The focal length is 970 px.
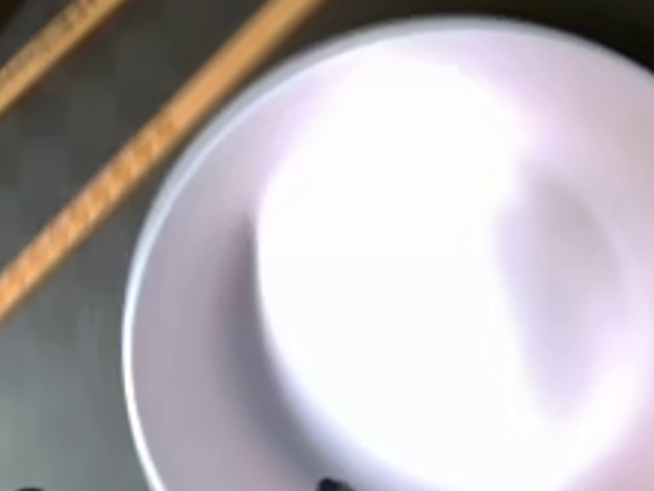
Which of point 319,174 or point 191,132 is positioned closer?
point 319,174

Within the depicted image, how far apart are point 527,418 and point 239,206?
0.077 metres

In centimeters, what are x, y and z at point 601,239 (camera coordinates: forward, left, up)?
(19.6, -5.1, 0.1)

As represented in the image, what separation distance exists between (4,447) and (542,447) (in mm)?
124

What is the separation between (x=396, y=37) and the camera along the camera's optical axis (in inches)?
6.92

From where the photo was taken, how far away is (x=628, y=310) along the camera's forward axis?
0.652 feet

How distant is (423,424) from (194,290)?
6.3cm

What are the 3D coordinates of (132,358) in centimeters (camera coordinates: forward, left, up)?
(17.8, 3.7, -2.1)

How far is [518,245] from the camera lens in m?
0.206

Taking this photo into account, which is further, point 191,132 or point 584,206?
point 191,132

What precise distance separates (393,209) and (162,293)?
54 millimetres

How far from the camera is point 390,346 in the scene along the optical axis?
22.4 cm

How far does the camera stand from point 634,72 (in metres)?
0.176

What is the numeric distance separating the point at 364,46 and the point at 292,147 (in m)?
0.026

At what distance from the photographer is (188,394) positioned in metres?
0.193

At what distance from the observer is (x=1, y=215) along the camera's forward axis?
8.80 inches

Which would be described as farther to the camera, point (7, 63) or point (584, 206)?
point (7, 63)

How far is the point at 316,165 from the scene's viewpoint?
0.650 feet

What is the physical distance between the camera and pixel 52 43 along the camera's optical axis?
21.8 cm

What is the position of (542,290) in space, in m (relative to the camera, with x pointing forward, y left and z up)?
(0.208, -0.043, -0.009)

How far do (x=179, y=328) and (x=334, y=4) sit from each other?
0.270ft
